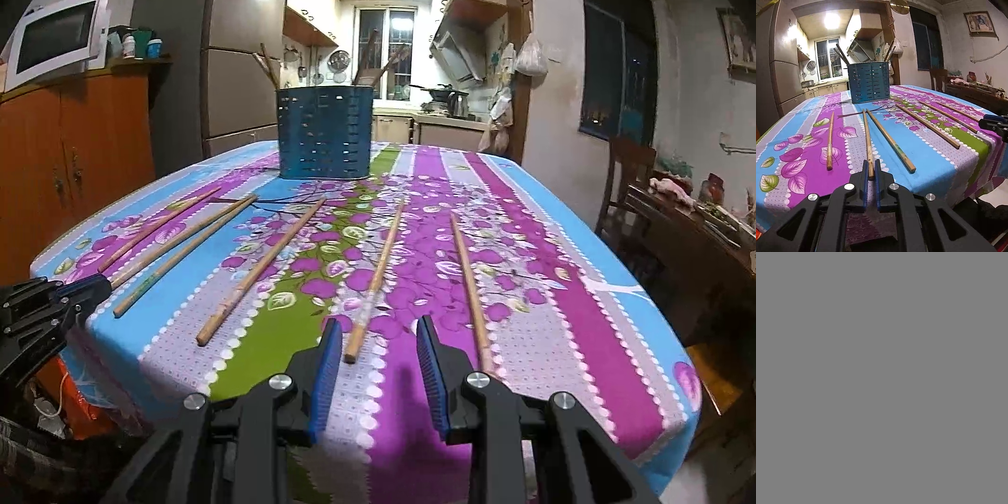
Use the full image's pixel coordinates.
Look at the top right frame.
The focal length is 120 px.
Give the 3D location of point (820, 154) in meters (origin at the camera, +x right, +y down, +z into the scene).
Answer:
(-0.090, 0.041, 0.155)

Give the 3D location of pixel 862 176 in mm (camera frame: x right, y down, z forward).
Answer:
(-15, 42, 92)

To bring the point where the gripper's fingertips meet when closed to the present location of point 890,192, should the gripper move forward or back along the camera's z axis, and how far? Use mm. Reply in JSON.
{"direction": "back", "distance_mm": 56}

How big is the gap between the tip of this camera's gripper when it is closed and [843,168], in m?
0.035

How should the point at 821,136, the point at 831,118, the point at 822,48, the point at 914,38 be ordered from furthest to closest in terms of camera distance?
the point at 822,48
the point at 914,38
the point at 831,118
the point at 821,136

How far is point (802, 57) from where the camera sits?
82.48 inches

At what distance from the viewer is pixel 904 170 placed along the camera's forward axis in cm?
12.5

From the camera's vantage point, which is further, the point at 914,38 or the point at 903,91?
the point at 914,38

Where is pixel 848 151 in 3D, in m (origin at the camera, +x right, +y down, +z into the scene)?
(-0.048, 0.036, 0.161)

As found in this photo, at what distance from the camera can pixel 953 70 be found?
182.0 centimetres

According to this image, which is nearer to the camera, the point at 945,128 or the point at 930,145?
the point at 930,145

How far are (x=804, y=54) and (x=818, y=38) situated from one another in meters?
1.056

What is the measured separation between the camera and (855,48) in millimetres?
2266

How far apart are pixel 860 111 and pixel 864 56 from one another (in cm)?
252.2

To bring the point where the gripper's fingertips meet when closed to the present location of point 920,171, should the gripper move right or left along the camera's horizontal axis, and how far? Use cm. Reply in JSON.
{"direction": "right", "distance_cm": 5.6}

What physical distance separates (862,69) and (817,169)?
33.8 cm

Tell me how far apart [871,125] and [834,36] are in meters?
3.893

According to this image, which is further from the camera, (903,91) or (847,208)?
(903,91)

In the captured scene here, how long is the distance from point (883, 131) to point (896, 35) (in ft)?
5.783

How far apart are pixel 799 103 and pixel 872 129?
113.9 cm

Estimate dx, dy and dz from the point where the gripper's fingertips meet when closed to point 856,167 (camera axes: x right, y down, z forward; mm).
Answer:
(-17, 7, 4)

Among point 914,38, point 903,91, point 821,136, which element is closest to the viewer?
point 821,136

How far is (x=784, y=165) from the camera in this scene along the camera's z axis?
12.6 cm

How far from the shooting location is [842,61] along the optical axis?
3152 mm

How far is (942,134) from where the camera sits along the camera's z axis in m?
0.186

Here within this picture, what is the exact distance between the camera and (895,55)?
4.932 feet

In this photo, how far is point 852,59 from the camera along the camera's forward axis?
120.76 inches
